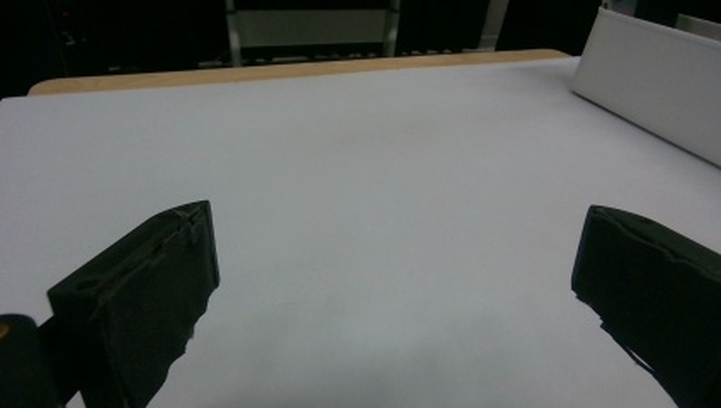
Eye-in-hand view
### Tell me the distance from the camera to the point at (534, 318). Answer in inches. Just the number.
7.6

### Let me know the depth of the point at (393, 279). Answer in inches. Just the number.
8.1

### Which is at a greater distance from the camera, the point at (230, 39) or the point at (187, 131)?
point at (230, 39)

### I want to know how far the point at (602, 167) is from the camera. Answer in inches. Just the number.
12.7

